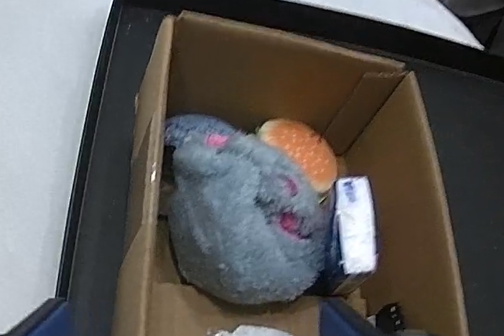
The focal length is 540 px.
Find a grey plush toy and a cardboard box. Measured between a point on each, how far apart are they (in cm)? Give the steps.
Grey plush toy: pixel (245, 215), depth: about 25.1 cm
Cardboard box: pixel (240, 72), depth: about 30.2 cm
Difference across the image: about 7.8 cm
Depth difference = 30.2 - 25.1 = 5.1 cm
Straight-line distance = sqrt(difference across the image^2 + depth difference^2) = sqrt(7.8^2 + 5.1^2) = 9.3 cm
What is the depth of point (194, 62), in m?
0.297
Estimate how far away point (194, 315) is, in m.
0.277
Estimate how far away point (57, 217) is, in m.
0.309
